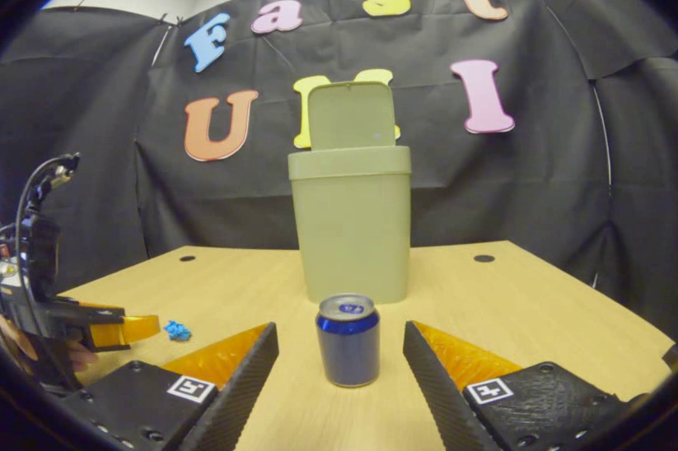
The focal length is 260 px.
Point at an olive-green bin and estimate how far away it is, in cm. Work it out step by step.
Pixel: (352, 197)
Edges: (292, 192), (409, 192)
Apparent span = 409 − 292 = 117 px
Physical span ≈ 18.8 cm
Depth = focal length × physical span / apparent span = 260 × 18.8 / 117 = 41.8 cm
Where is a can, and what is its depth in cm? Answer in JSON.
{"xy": [348, 318], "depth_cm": 20.8}
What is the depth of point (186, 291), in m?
0.490
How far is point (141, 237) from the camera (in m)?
0.864
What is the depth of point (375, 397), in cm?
21.2
